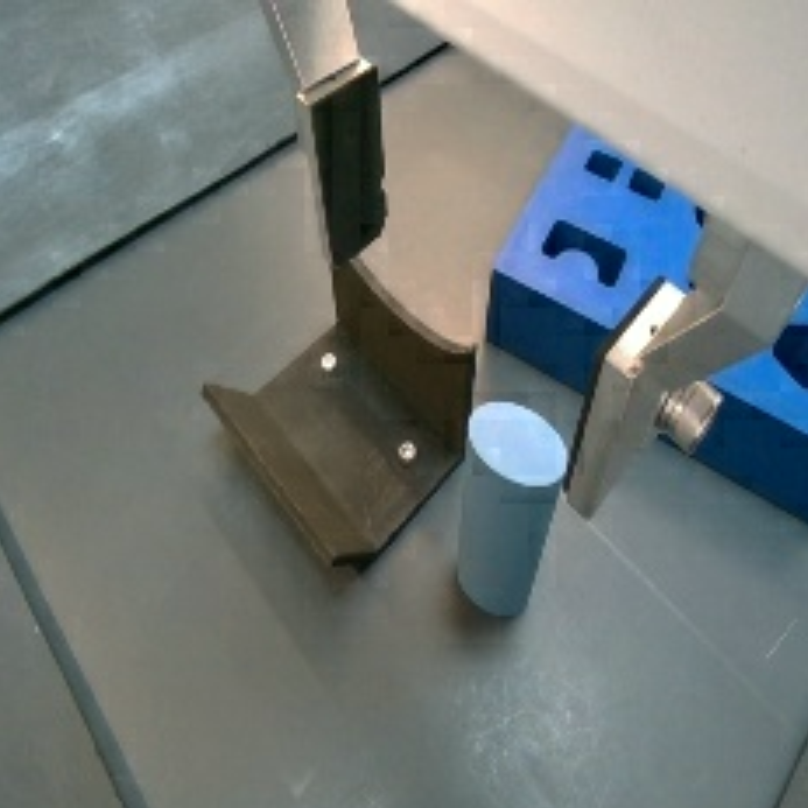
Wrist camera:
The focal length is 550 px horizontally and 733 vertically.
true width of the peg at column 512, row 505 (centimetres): 4.0
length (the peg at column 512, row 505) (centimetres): 10.0
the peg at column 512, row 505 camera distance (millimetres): 227
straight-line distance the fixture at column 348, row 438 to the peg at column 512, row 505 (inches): 5.6
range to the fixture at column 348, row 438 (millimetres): 339
